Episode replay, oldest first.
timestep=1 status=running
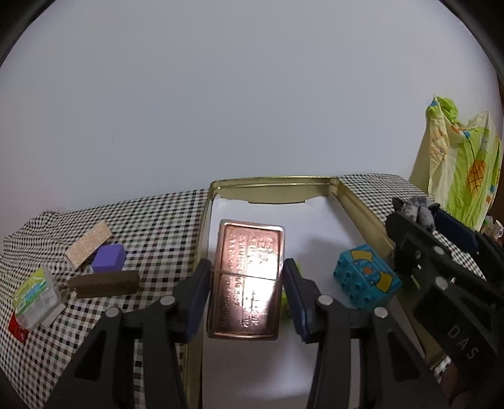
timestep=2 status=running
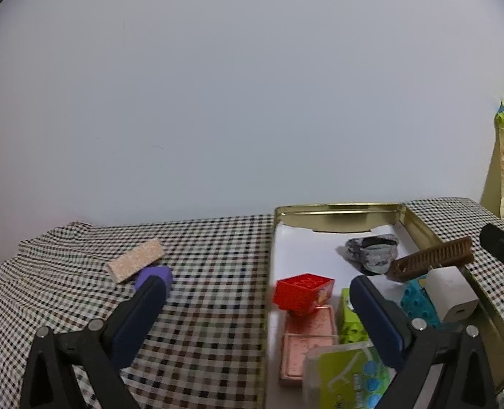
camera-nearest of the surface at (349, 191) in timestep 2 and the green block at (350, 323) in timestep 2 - the green block at (350, 323) in timestep 2
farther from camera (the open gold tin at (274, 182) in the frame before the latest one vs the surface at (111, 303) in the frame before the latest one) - the open gold tin at (274, 182) in the frame before the latest one
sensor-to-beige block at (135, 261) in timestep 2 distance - 22.9 cm
